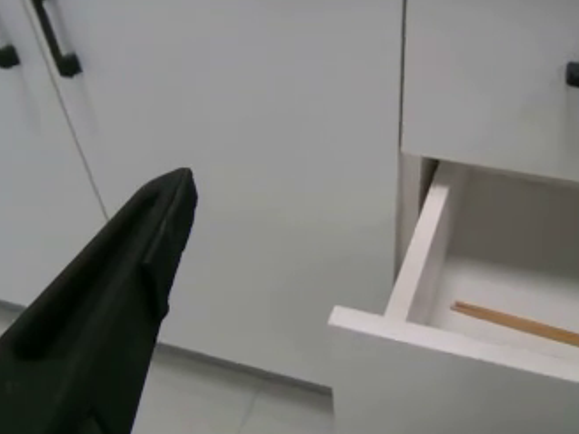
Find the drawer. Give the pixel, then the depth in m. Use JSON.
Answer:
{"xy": [398, 329], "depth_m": 0.399}

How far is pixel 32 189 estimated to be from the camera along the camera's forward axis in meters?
0.796

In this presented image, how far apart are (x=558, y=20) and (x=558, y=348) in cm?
32.6

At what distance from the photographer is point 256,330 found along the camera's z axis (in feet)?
2.627

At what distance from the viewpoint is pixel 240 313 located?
79.0 centimetres

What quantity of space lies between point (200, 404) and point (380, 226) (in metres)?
0.487

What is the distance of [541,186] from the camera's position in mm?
731

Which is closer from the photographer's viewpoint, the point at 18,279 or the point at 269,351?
the point at 269,351

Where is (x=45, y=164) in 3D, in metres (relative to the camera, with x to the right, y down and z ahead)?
(-0.292, -0.062, 0.757)

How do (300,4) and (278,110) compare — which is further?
(278,110)

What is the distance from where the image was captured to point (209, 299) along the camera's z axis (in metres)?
0.798

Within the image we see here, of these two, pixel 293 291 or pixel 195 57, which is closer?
pixel 195 57

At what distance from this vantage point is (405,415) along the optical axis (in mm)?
435

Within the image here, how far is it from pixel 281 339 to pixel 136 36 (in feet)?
1.370

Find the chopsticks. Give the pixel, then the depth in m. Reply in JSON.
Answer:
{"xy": [565, 334], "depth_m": 0.572}

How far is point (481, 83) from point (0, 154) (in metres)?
0.593

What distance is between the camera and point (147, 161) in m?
0.684

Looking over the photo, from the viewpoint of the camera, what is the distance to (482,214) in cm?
70.7

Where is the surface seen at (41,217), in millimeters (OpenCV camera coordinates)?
(-323, 2, 825)
